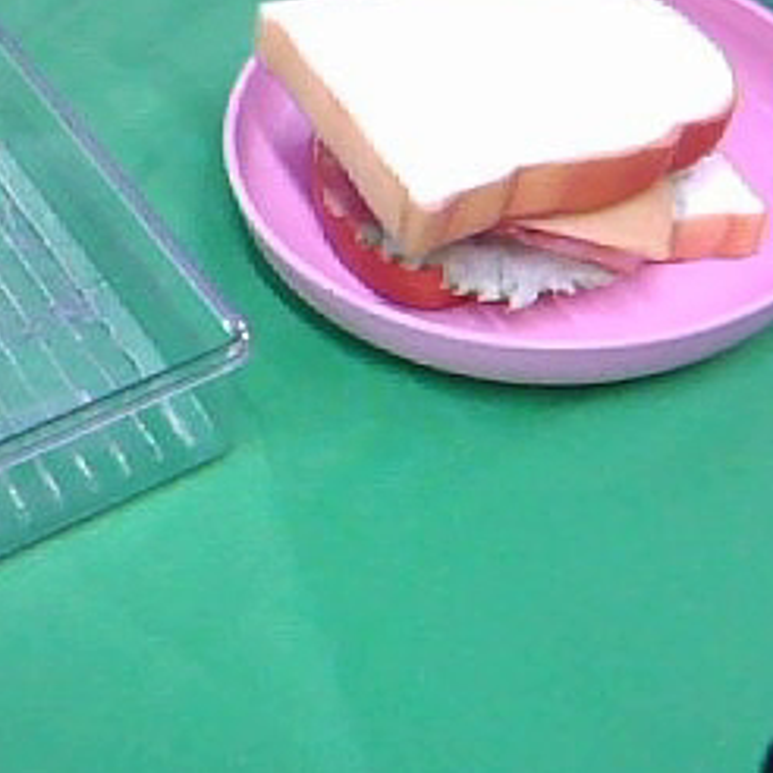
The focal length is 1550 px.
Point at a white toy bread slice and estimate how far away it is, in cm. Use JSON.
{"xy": [485, 98], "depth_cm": 47.8}
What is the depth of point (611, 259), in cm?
48.1
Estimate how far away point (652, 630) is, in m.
0.421
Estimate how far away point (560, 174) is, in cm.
46.1
